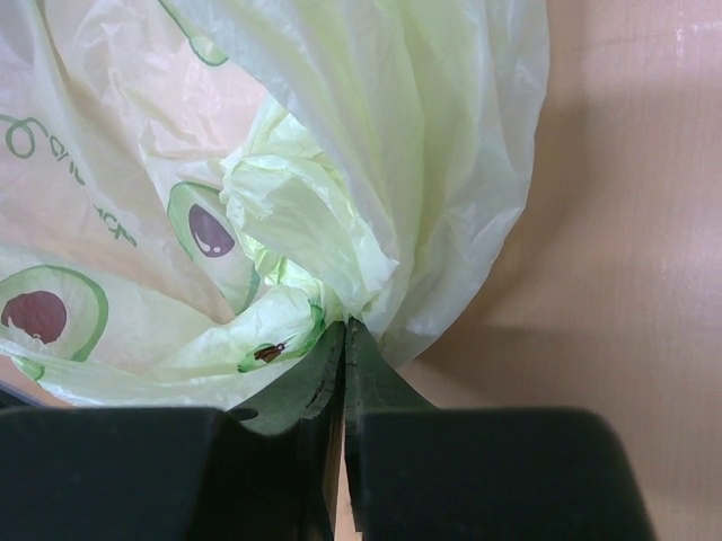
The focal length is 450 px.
[INFO] less depth (the point at (295, 224) vs the point at (108, 125)): point at (295, 224)
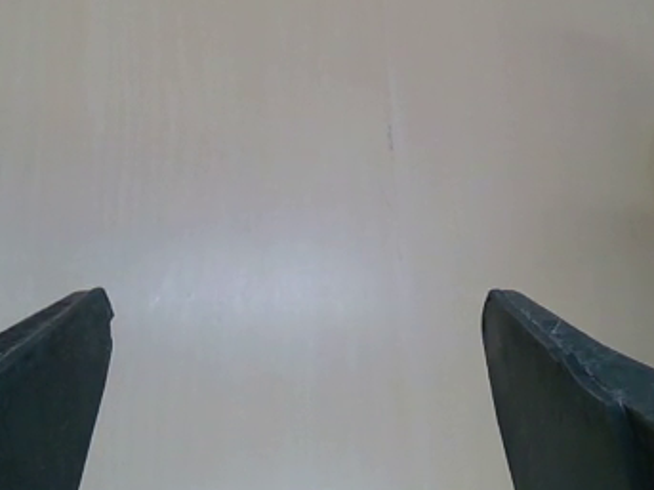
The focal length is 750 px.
[INFO] less depth (the point at (521, 397) vs the point at (328, 164)): point at (521, 397)
